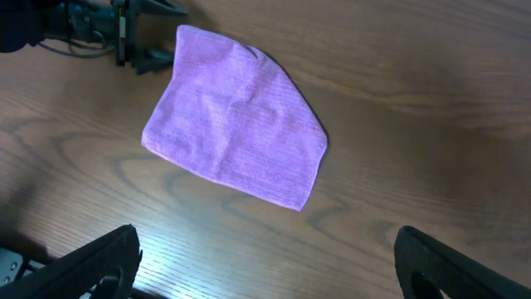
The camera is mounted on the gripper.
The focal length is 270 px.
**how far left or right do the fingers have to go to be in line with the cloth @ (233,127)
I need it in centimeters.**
Just about 5.0 cm left.

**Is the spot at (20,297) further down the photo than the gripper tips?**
Yes.

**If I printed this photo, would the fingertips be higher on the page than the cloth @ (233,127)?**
No.

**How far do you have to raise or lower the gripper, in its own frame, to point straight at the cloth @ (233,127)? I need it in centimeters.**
It's 7.9 cm down.

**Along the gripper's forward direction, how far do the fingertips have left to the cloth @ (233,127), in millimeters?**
338 mm forward.

